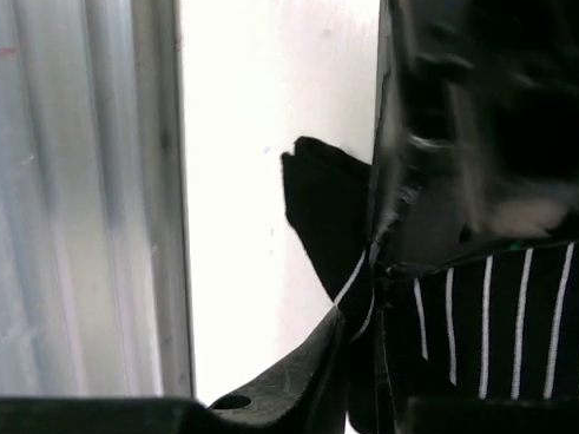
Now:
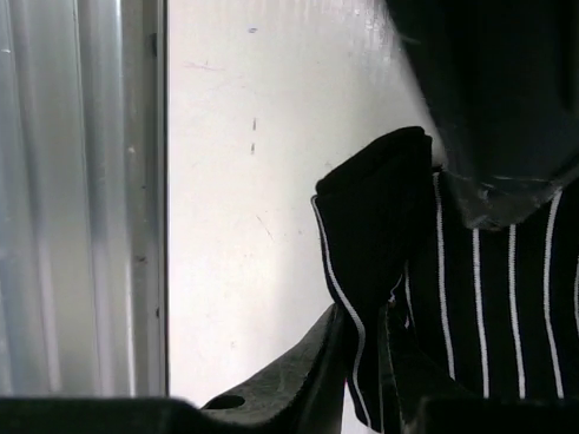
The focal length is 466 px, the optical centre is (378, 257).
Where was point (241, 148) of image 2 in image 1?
[258, 252]
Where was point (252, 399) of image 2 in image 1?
on the gripper
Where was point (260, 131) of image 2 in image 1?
[276, 239]
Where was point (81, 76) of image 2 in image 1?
[102, 184]
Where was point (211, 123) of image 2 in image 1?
[229, 230]
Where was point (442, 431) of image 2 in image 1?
on the gripper
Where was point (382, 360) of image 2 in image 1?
on the gripper
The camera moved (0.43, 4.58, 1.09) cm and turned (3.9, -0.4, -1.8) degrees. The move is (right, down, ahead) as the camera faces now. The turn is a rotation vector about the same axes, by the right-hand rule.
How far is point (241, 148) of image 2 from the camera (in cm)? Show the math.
In image 1: (258, 252)
Lens distortion: small
Without the rotation = (258, 252) rotated by (-3.9, 0.4, 1.8) degrees = (261, 280)
Disparity in y = 280 - 148 = 132 px
Pixels from centre = 280 - 257 = 23 px
Depth = (focal length * move down - pixels from centre * move ahead) / disparity = (466 * 4.58 - 23 * 1.09) / 132 = (2134.28 - 25.07) / 132 = 2109.21 / 132 = 16.0 cm
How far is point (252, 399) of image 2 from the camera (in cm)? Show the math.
In image 1: it moves with the camera, so can't triangulate
Estimated depth ≈ 7.7 cm
